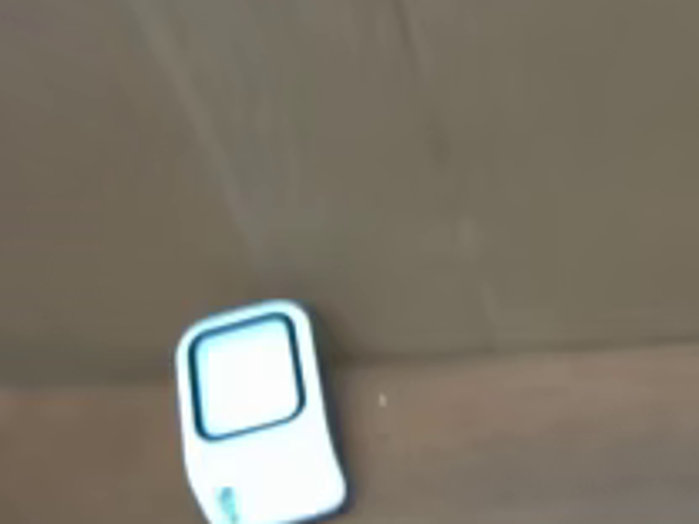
[request] From the camera's point of view, is the surface at (x=115, y=226) or the surface at (x=519, y=75) farther away?
[reply] the surface at (x=115, y=226)
[request] Find the depth of the surface at (x=341, y=475). Report lengths in cm. Round it. Say it as you would aloud.
[reply] sixty-eight centimetres
[request] distance from camera to the surface at (x=199, y=176) in cm? Round it. Say it as you would aloud.
[reply] seventy centimetres
[request] How far does the surface at (x=129, y=475) lie from the point of view of this shot in cm? Round it. Say it as you would aloud.
[reply] seventy-nine centimetres
